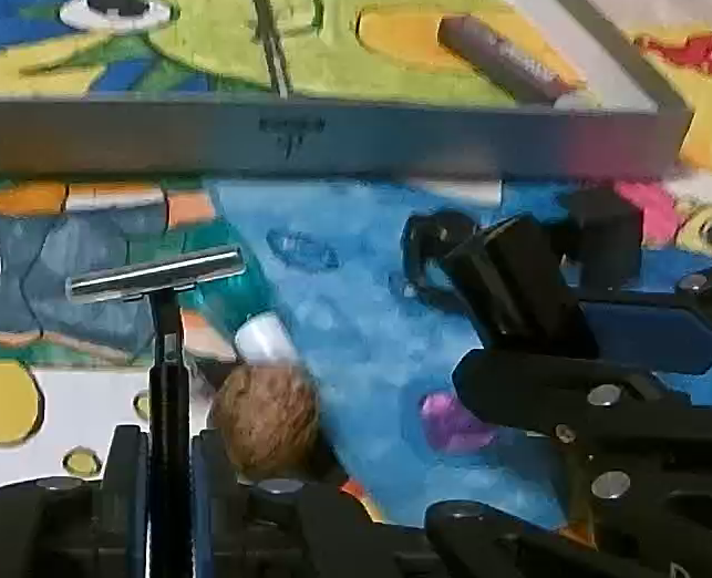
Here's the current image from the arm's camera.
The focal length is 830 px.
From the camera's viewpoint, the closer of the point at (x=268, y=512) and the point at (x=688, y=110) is the point at (x=268, y=512).
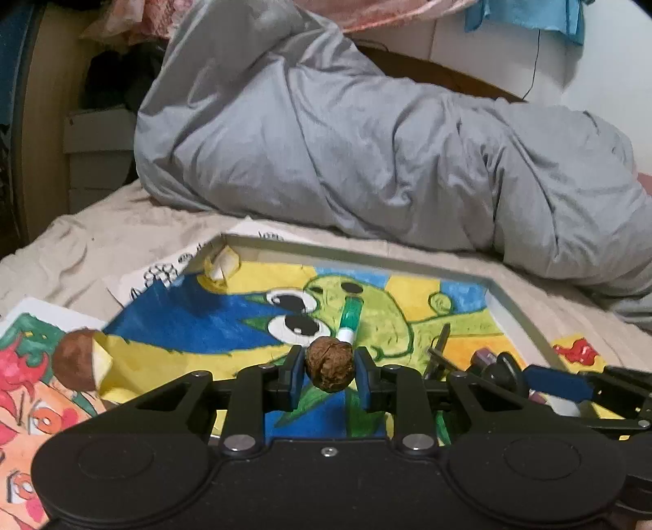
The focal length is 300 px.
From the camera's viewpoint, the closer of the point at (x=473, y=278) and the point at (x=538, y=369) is the point at (x=538, y=369).
